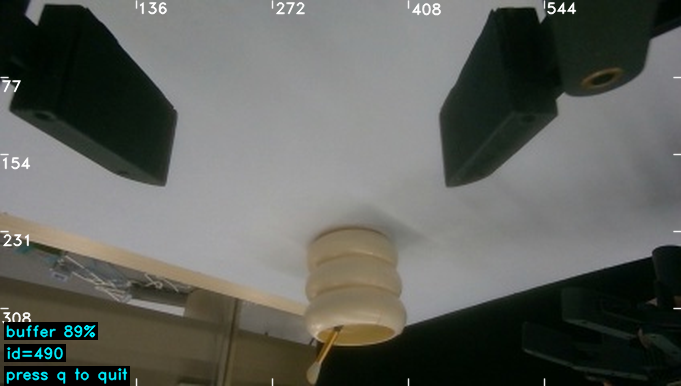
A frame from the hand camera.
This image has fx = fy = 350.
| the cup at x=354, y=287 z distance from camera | 33.1 centimeters |
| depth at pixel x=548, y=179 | 31.8 centimeters |
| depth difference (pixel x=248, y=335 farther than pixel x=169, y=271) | 130.1 centimeters |
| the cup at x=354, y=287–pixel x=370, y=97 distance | 17.9 centimeters |
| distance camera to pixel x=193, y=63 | 21.6 centimeters |
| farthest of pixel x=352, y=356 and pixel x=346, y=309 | Pixel x=352, y=356 |
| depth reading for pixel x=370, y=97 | 24.1 centimeters |
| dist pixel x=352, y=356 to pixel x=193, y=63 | 126.9 centimeters |
